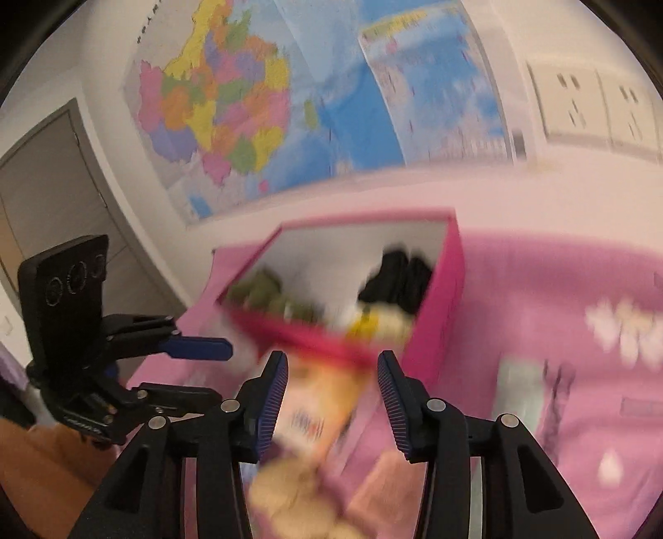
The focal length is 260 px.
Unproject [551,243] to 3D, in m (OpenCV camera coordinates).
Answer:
(0.263, -0.056, 0.222)

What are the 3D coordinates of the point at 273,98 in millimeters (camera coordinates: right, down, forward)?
(-91, -287, 299)

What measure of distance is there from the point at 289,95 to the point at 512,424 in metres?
0.410

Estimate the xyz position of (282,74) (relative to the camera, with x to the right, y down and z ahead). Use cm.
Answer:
(-7.2, -30.4, 26.2)

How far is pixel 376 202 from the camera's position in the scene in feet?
1.161

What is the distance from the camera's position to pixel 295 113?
304mm

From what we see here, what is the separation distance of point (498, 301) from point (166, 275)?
158.7 cm

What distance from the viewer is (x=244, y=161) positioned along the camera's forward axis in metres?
0.424

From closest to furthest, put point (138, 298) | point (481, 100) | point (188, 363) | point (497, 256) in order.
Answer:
point (481, 100) → point (497, 256) → point (188, 363) → point (138, 298)

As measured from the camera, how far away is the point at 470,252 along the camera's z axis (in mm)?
294

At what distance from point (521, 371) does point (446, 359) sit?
82 mm

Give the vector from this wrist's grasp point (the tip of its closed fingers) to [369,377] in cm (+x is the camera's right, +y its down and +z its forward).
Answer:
(3.0, 3.9, 8.3)

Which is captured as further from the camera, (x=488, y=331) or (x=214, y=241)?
(x=214, y=241)

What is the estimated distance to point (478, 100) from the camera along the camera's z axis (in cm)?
18.4

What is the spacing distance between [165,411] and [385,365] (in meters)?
0.123

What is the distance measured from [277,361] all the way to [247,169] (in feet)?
1.452

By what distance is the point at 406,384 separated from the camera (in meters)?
0.089

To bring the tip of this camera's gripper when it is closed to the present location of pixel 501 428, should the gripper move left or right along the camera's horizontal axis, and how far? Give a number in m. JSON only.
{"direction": "right", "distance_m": 0.051}

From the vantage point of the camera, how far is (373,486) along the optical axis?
0.157 meters

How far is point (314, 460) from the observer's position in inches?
7.24

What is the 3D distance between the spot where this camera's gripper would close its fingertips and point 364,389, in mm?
95

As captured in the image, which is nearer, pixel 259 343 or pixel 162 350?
pixel 162 350

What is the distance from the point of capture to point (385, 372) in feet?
0.345

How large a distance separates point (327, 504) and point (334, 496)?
2.1 cm

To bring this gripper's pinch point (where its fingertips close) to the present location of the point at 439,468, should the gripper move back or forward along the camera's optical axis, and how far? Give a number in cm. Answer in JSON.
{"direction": "back", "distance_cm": 8.0}

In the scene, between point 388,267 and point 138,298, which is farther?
point 138,298

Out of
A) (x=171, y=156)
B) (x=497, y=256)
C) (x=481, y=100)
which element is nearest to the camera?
(x=481, y=100)
